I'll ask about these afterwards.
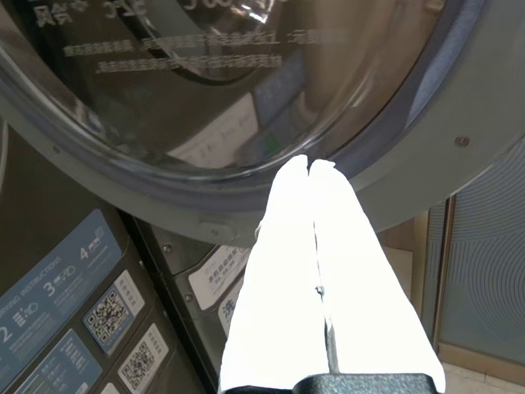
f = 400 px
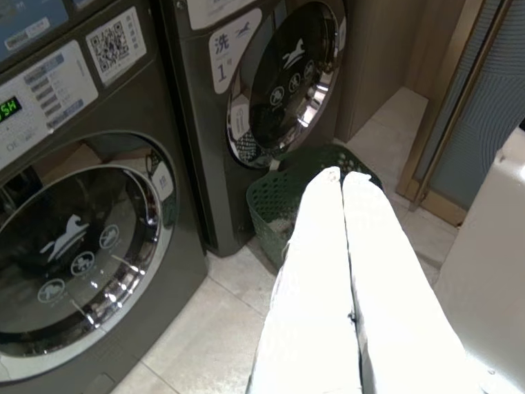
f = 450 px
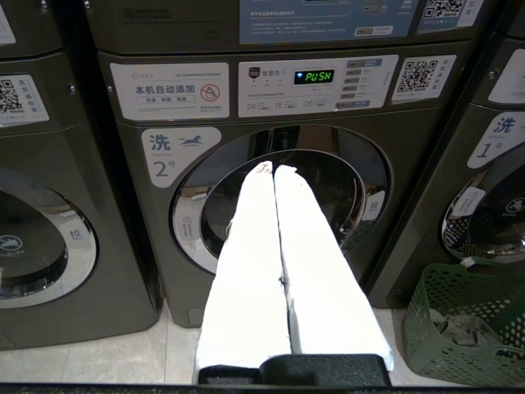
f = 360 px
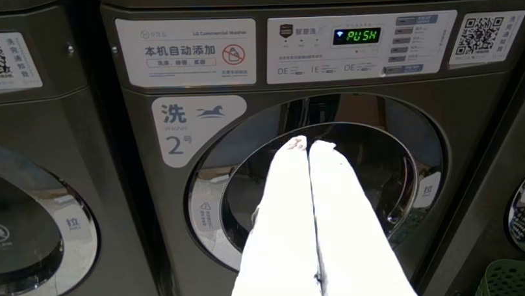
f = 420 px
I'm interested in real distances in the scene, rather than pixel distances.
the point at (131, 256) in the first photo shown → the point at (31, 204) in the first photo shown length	207 millimeters
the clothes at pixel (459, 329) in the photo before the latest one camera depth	1245 millimeters
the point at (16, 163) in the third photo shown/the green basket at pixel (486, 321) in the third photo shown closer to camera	the point at (16, 163) in the third photo shown
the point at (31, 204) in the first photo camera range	494 millimeters
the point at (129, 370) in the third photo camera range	1162 millimeters
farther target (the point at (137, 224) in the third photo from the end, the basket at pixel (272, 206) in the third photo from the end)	the basket at pixel (272, 206) in the third photo from the end
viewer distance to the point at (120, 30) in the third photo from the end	739 millimeters
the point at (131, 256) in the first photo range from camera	670 millimeters
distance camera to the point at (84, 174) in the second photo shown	830 millimeters
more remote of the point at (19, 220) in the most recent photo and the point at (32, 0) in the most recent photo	the point at (19, 220) in the most recent photo
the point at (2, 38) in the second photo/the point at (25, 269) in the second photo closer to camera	the point at (2, 38) in the second photo
